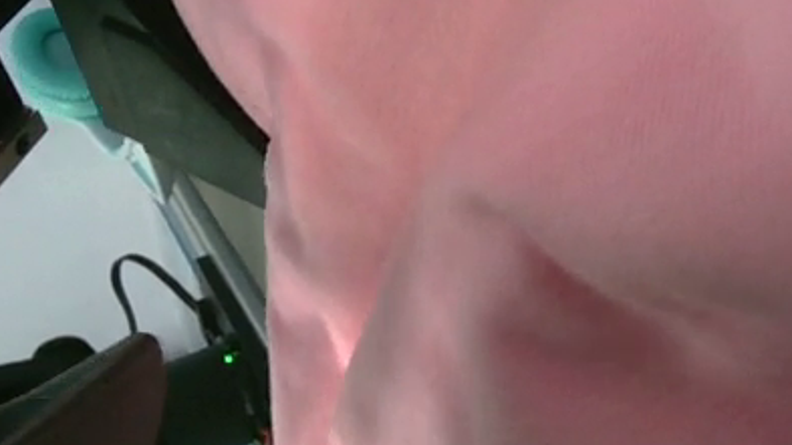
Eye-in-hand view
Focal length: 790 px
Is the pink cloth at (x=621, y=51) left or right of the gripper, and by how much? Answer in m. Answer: right: 0.03 metres
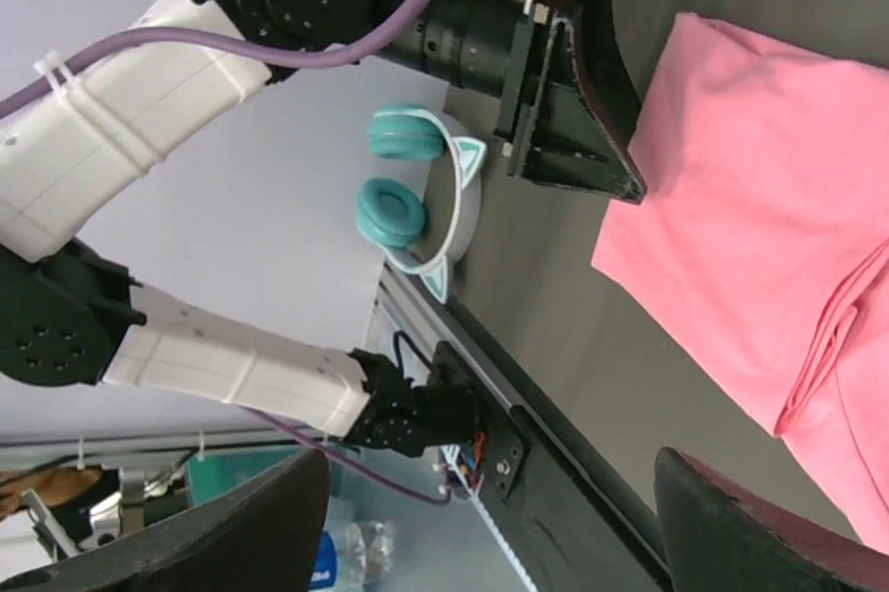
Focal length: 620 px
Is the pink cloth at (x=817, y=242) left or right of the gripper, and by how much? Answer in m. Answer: right: 0.17 metres
